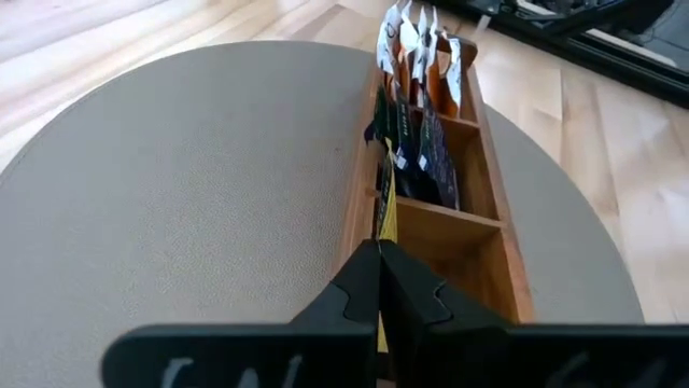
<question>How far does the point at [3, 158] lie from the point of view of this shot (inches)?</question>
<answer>7.2 in.</answer>
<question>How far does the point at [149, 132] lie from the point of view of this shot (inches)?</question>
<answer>8.6 in.</answer>
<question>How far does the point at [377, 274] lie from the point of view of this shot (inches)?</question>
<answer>3.2 in.</answer>
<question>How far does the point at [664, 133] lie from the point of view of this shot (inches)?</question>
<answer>15.2 in.</answer>
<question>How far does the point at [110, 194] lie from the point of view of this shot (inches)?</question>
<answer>7.2 in.</answer>
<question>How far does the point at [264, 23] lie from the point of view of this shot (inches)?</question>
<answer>13.3 in.</answer>
